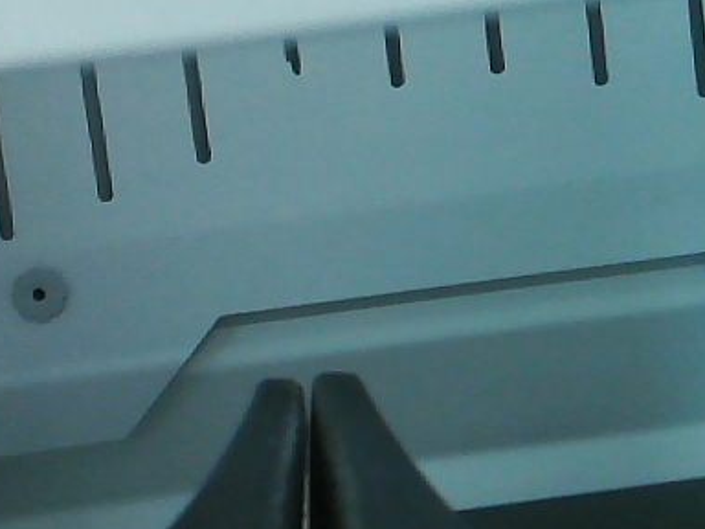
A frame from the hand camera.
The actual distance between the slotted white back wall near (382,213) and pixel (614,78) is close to 26.0 cm.
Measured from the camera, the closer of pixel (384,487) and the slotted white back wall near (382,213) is pixel (384,487).
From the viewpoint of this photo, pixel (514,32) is 86.9 cm away.
